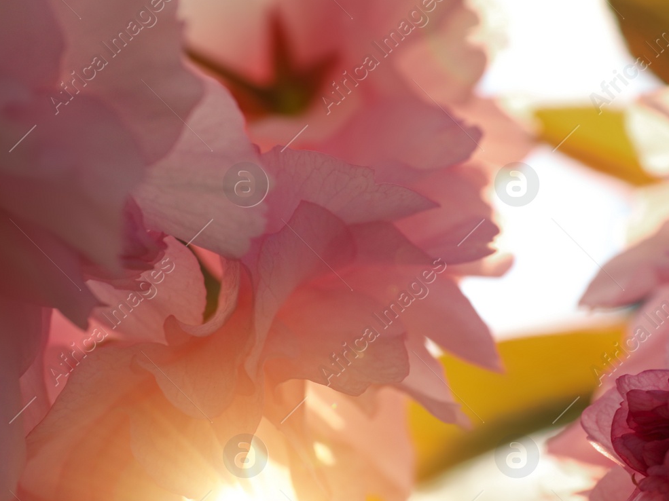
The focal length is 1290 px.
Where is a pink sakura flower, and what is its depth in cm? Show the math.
Location: (316, 345)
Edges: (202, 495), (384, 186)
Apparent span = √((384 − 202)² + (495 − 186)²) = 359 px
Physical span ≈ 3.7 cm
Distance from the camera = focal length × physical span ÷ apparent span = 1290 × 3.7 ÷ 359 = 13.3 cm
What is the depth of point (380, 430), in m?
0.163
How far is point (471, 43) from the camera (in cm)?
16.9
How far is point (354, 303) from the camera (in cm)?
13.5
